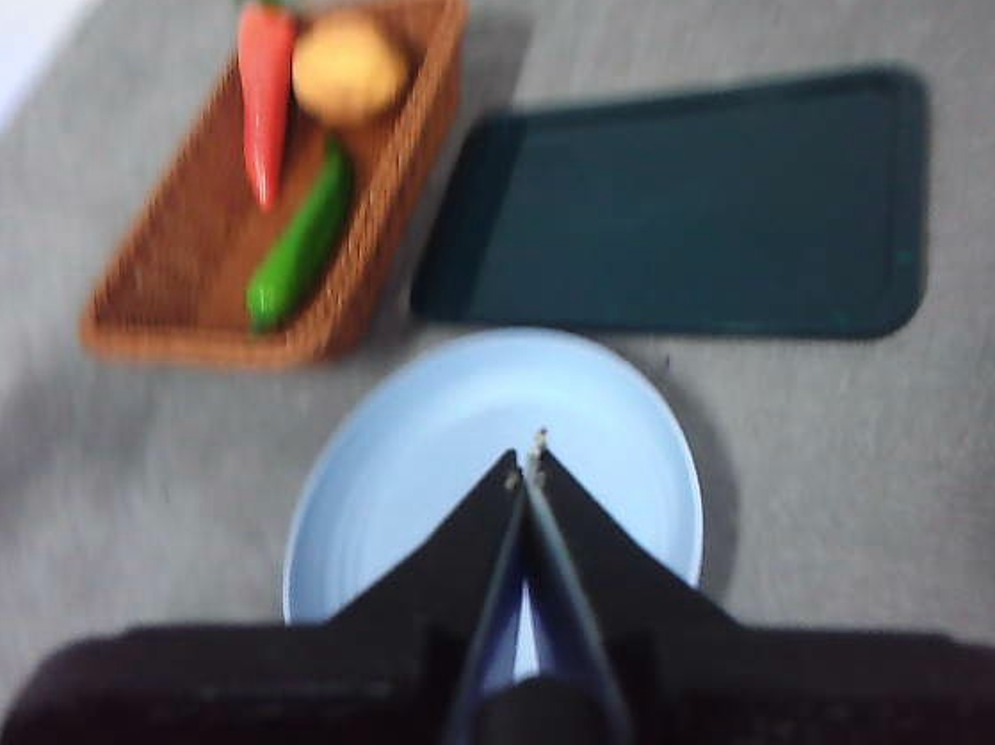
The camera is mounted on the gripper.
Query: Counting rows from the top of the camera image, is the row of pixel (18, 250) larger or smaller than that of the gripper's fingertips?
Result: Smaller.
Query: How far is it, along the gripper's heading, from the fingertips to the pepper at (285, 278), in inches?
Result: Approximately 13 in.
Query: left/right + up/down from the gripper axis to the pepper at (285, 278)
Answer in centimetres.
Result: 14 cm left; 8 cm down.
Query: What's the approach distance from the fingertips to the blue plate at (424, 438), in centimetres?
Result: Approximately 25 cm.
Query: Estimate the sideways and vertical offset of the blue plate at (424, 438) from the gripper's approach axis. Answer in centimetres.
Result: 5 cm left; 14 cm down.
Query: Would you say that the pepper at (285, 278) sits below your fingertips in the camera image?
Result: No.
